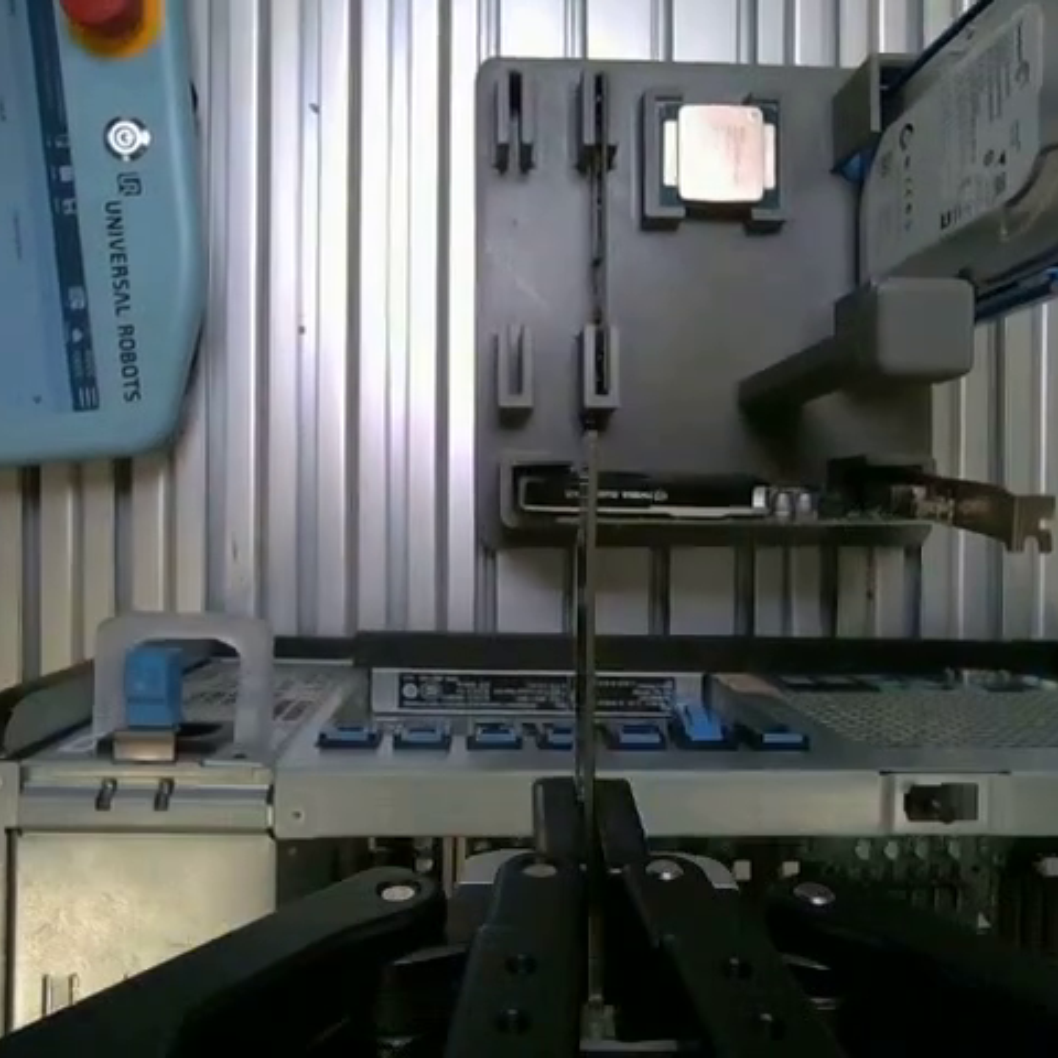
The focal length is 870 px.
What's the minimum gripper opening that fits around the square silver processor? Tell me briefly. Width-wise, the square silver processor comes in at 49 millimetres.
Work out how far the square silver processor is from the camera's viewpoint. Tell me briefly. From the lens, the square silver processor is about 371 millimetres away.
